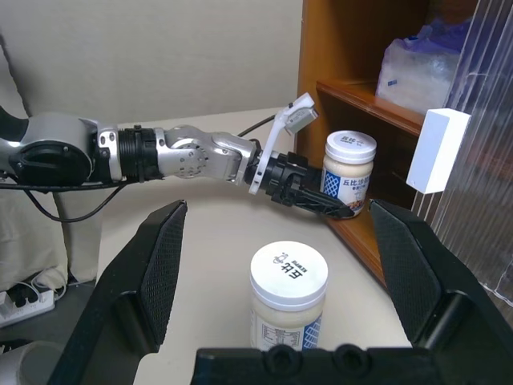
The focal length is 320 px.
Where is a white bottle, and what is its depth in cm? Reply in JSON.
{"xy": [289, 270], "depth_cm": 21.3}
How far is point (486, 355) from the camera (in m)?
0.062
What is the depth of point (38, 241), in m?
1.080
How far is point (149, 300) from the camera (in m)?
0.072
